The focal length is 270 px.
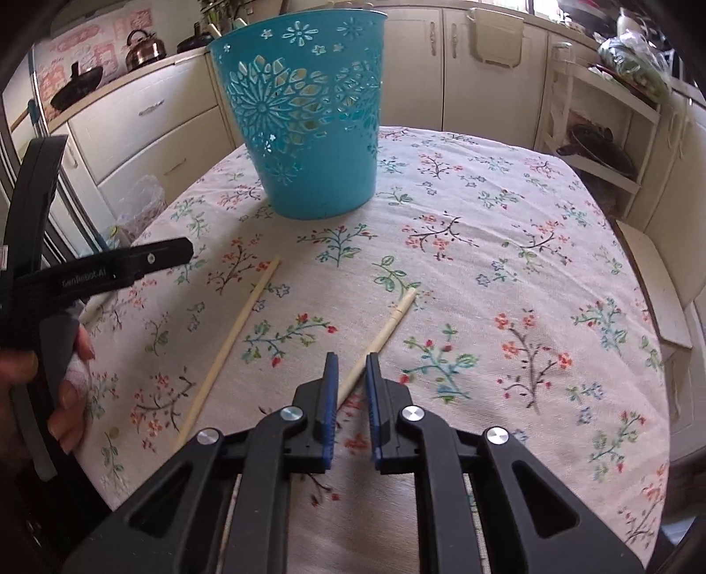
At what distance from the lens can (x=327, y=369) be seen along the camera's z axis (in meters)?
0.112

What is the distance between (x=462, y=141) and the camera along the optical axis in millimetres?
300

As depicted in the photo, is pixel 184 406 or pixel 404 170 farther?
pixel 404 170

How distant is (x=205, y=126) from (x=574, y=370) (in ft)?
5.153

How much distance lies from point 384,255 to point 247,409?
0.126 m

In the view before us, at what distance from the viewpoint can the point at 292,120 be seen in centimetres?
14.1

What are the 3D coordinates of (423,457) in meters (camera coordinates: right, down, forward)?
(0.019, 0.044, 0.063)

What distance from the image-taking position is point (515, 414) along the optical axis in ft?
0.339

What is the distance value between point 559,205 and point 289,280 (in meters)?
0.265

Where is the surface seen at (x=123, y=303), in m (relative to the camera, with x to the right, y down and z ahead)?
(-0.200, 0.007, 0.173)

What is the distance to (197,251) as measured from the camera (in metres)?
0.205

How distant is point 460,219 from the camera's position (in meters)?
0.198

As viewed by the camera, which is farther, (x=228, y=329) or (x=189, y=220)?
(x=189, y=220)

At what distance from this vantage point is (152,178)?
709 mm

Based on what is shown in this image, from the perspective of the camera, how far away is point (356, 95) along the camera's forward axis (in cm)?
14.0

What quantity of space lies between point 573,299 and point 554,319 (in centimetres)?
2.8

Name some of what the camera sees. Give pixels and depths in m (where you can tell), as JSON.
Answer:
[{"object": "teal cut-out basket", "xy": [309, 133], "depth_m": 0.151}, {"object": "white shelf rack", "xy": [616, 91]}]

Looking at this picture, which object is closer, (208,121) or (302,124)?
(302,124)
